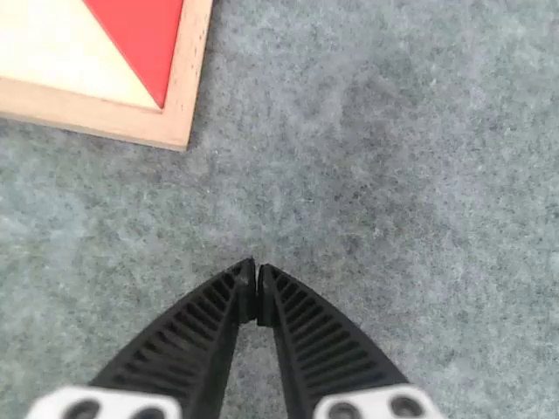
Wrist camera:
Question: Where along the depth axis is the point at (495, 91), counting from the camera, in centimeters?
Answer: 17.5 centimeters

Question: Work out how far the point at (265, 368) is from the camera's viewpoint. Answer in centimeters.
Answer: 13.7 centimeters

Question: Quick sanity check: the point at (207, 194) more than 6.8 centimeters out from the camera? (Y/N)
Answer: Y

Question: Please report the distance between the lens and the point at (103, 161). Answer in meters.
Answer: 0.129 meters

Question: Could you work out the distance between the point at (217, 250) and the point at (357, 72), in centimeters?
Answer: 8.9 centimeters

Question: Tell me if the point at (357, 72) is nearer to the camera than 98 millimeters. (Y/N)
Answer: N

